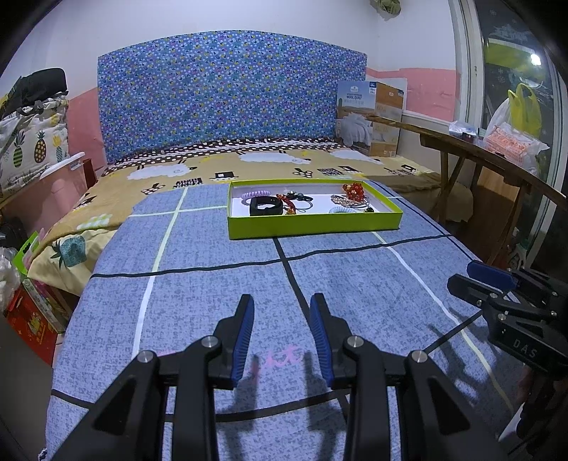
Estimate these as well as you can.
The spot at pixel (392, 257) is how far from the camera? Close to 26.5cm.
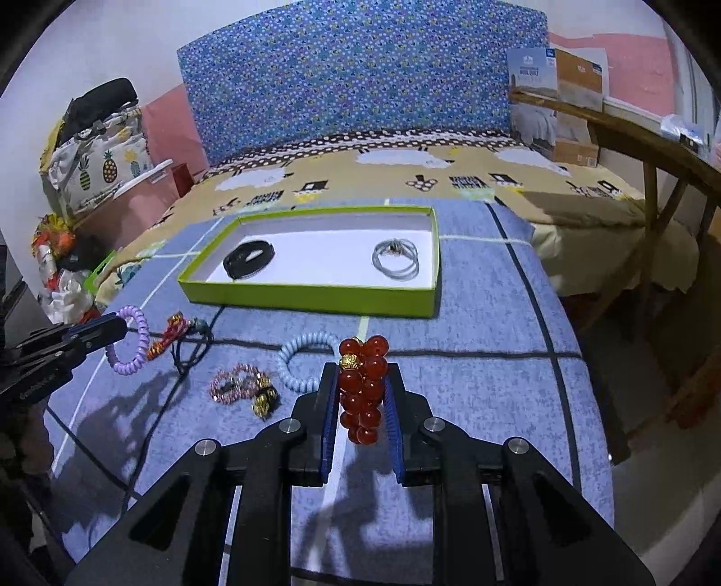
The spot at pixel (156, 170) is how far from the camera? Close to 85.9cm.
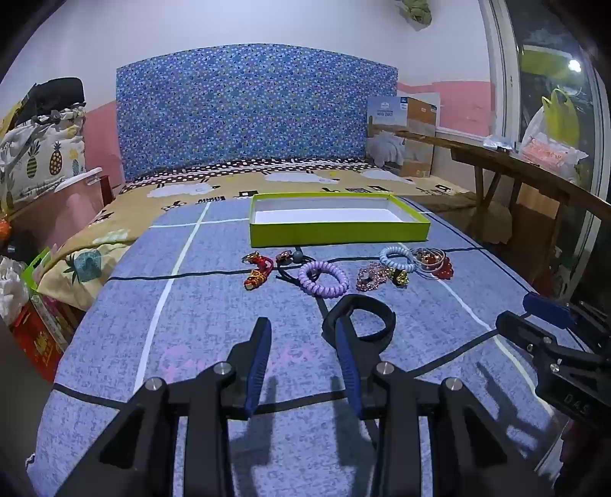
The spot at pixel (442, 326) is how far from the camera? Close to 18.5cm.
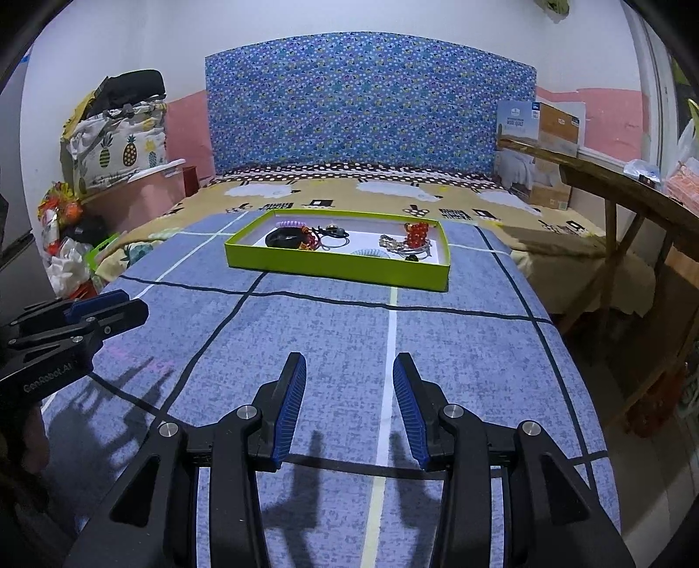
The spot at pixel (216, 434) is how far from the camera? Close to 6.4cm.
